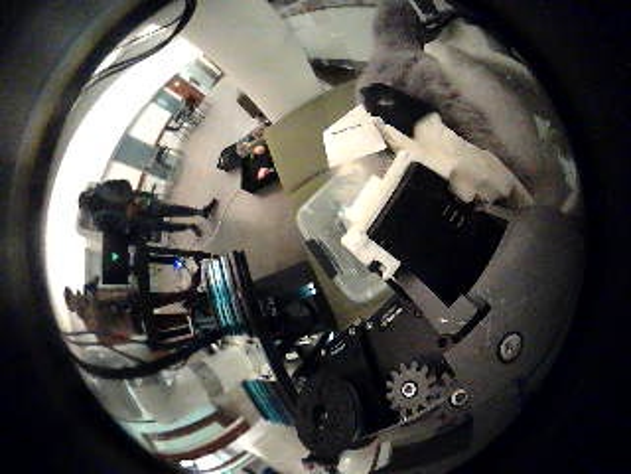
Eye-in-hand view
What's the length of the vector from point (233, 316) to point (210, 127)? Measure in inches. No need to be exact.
171 inches
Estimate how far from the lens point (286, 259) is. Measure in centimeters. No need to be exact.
122 centimeters
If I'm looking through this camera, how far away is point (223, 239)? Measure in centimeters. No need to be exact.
156 centimeters
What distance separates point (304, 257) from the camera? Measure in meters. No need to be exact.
1.16 meters
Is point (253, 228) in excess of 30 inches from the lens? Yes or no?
yes
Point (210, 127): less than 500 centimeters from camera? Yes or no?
yes
